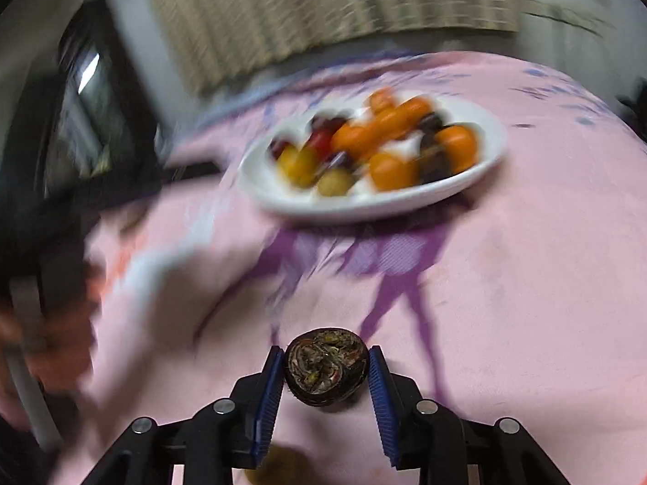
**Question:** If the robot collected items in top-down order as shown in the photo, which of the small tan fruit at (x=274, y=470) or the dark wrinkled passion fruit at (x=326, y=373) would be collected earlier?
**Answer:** the dark wrinkled passion fruit

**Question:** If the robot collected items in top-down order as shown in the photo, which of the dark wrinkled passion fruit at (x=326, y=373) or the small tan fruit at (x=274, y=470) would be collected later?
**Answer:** the small tan fruit

